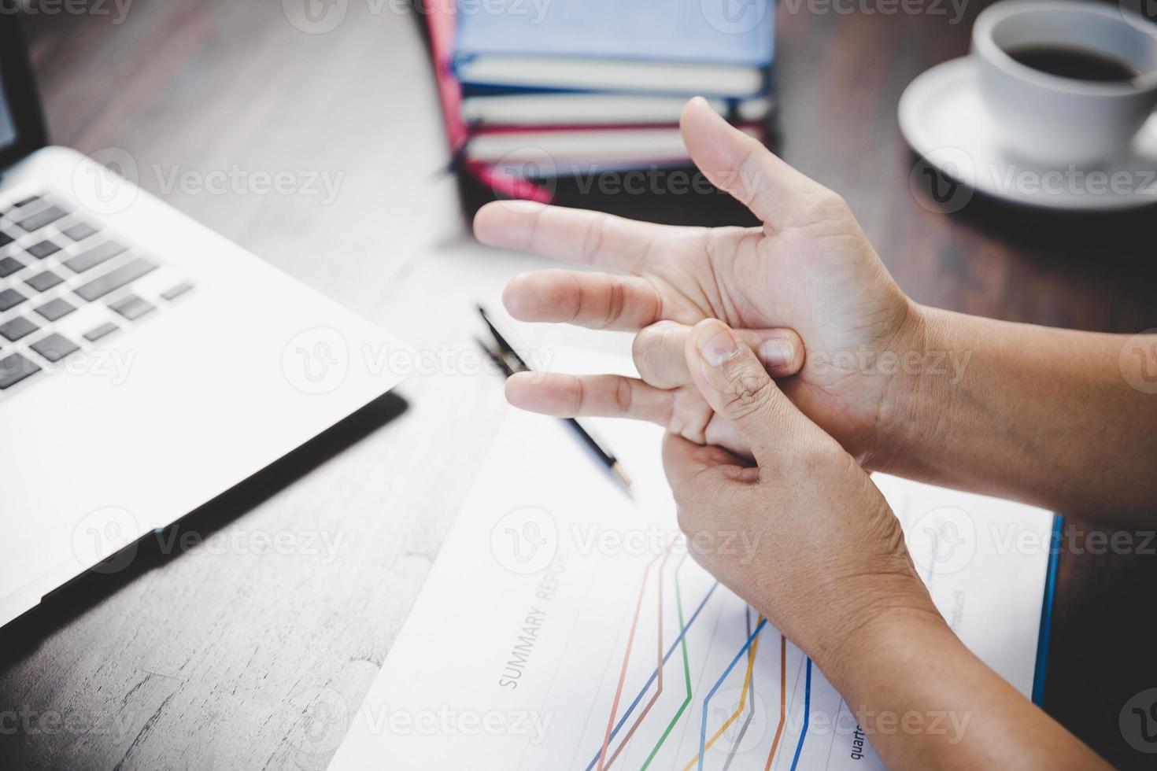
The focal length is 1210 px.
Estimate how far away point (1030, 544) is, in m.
0.46
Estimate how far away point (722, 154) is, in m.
0.47
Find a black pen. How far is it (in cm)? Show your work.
Position in the image: (519, 366)
Endpoints: (478, 308), (633, 495)
Apparent size = √((633 − 478)² + (495 − 308)²) = 243 px
Real size ≈ 10.2 cm
Distance from the camera = focal length × real size / apparent size = 1210 × 10.2 / 243 = 50.8 cm
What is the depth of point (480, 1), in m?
0.60
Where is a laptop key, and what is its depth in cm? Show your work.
Position in the image: (115, 278)
Endpoints: (79, 295), (154, 263)
Apparent size = √((154 − 79)² + (295 − 263)²) = 82 px
Real size ≈ 3.4 cm
Distance from the camera = focal length × real size / apparent size = 1210 × 3.4 / 82 = 50.2 cm
